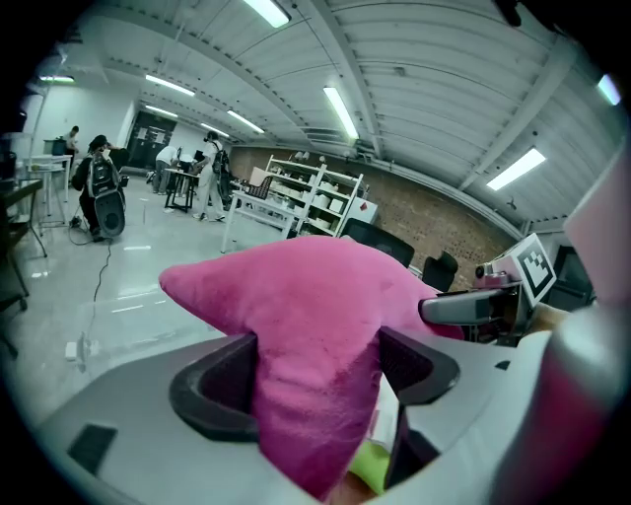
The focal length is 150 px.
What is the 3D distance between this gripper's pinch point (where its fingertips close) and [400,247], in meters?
0.94

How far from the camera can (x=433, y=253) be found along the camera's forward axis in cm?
277.6

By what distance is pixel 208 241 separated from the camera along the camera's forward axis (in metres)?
1.79

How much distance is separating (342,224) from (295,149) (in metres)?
3.16

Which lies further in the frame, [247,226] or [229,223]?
[247,226]

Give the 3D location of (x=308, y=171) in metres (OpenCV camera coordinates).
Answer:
(-0.282, -2.216, 3.575)

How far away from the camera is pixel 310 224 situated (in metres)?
3.72

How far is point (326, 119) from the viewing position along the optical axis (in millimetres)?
2565

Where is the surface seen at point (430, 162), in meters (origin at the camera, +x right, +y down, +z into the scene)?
(2.225, -1.873, 2.267)

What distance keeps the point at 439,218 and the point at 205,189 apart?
15.395ft

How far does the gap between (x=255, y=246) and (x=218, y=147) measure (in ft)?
6.73

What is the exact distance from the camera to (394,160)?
2.93 m

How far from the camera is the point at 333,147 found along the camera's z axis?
326.7 centimetres

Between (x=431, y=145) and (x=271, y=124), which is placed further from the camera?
(x=271, y=124)

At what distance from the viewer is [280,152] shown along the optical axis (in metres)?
4.41

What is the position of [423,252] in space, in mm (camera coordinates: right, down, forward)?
(2295, -62, 2879)

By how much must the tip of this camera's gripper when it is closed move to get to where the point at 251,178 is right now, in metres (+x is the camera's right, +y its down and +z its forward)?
(-0.776, -0.947, 1.400)

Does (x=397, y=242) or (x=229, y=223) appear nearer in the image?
(x=397, y=242)

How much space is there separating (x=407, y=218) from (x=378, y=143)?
1719 mm

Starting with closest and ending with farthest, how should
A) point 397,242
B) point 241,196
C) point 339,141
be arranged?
point 397,242 → point 241,196 → point 339,141

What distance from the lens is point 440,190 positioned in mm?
2427

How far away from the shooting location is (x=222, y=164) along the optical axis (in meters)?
2.24

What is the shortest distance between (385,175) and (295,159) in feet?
8.04

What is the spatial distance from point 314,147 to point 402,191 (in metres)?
2.79

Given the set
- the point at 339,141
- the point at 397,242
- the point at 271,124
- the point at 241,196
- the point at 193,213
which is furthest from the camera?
the point at 271,124

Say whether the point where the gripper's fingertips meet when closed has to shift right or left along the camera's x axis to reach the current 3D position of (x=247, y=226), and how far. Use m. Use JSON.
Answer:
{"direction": "left", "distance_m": 1.609}
